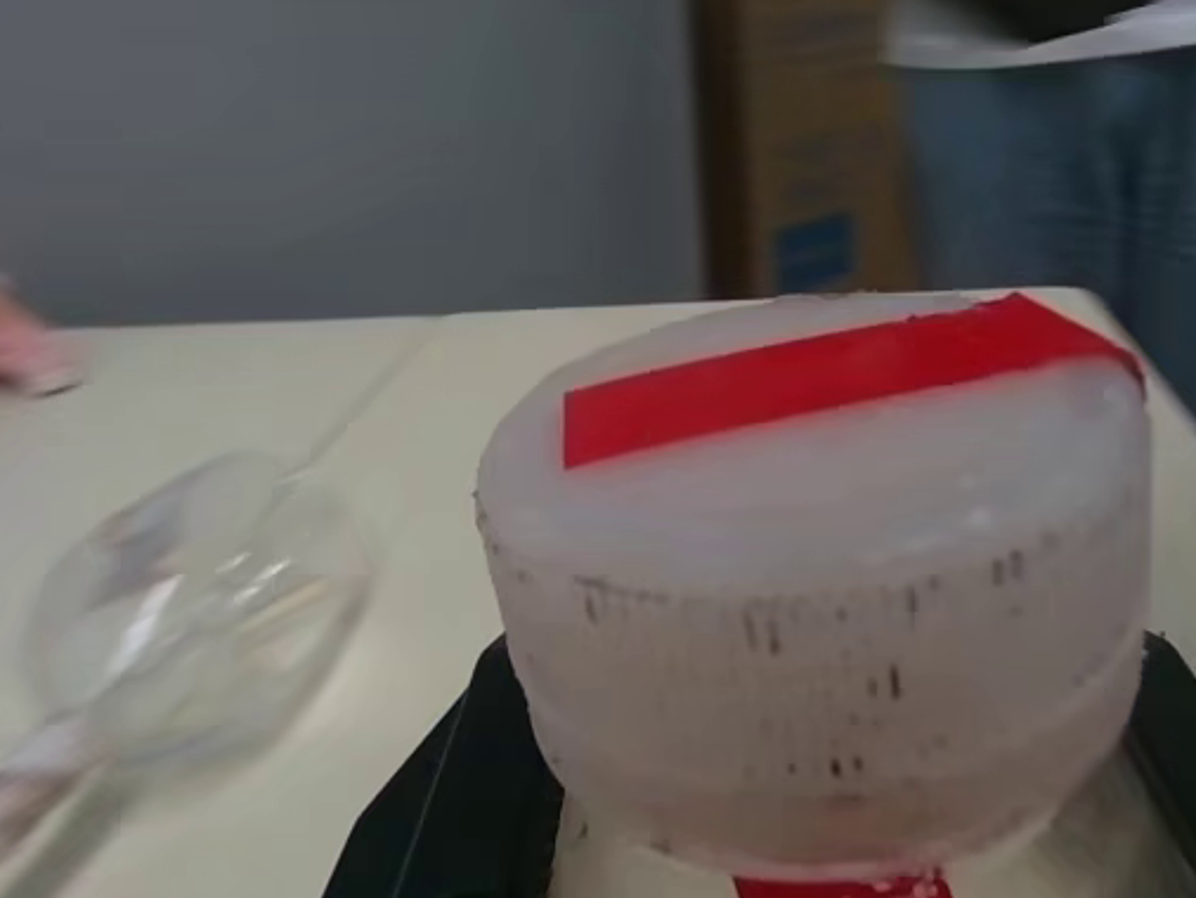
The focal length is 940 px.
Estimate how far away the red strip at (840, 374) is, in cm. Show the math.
Physical size ≈ 3.8 cm
Endpoints: (563, 412), (1109, 339)
Size in the image = √((1109 − 563)² + (412 − 339)²) = 551 px
Depth = focal length × physical size / size in the image = 940 × 3.8 / 551 = 6.5 cm
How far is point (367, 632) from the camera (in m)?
0.323
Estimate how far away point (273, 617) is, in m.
0.331
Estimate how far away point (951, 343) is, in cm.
6.3
